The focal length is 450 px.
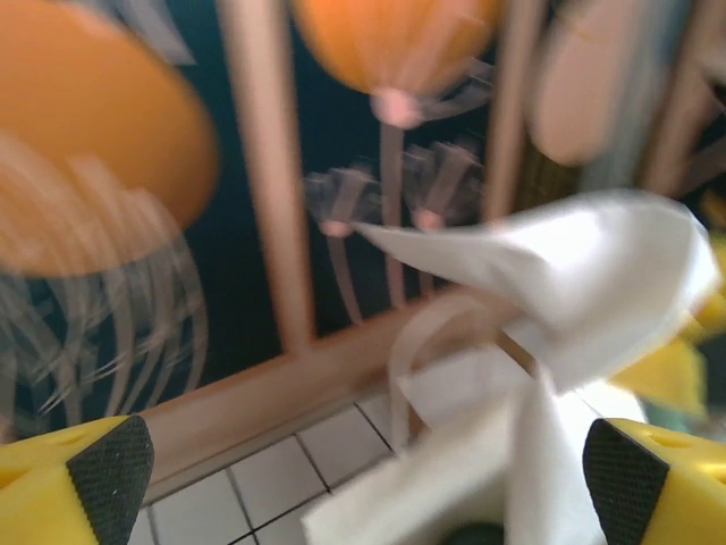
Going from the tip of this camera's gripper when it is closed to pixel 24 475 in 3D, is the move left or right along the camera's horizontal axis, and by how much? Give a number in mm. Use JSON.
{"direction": "left", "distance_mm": 54}

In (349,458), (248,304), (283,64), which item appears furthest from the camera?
(349,458)

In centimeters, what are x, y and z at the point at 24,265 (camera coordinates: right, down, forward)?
(-30.2, -0.9, 39.9)

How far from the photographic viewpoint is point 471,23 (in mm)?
527

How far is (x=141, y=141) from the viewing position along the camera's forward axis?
0.402m

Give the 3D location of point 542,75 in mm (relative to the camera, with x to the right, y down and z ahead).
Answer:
(256, -281, 627)

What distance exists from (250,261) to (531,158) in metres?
0.462

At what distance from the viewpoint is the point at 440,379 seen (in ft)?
2.187

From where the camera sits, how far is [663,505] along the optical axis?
7.1 centimetres

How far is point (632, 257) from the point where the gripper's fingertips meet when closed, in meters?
0.107

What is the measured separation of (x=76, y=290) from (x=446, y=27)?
0.486 meters

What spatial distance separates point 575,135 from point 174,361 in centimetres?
68.8

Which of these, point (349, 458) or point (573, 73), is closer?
point (349, 458)

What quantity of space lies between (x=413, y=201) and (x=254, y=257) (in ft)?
0.745

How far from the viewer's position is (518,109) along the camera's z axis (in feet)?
2.072

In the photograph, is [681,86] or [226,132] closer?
[226,132]

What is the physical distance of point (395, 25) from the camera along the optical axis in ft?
1.573

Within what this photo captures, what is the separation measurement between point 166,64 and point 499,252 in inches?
14.10

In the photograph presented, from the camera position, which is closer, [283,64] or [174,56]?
[174,56]

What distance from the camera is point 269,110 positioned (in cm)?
45.1

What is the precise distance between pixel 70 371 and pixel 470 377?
513 millimetres

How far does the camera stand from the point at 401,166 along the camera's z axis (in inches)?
22.41

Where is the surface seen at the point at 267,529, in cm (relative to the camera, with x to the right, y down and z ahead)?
(-11.0, 30.0, 52.5)

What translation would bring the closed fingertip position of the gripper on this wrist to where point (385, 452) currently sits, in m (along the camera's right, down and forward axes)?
(0.031, 0.205, 0.511)

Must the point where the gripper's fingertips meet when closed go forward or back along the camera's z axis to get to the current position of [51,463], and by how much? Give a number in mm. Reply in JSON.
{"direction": "back", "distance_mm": 23}

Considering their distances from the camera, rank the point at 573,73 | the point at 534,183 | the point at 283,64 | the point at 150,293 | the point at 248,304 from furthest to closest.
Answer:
the point at 534,183 > the point at 573,73 > the point at 248,304 > the point at 150,293 > the point at 283,64

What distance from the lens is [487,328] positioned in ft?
2.742
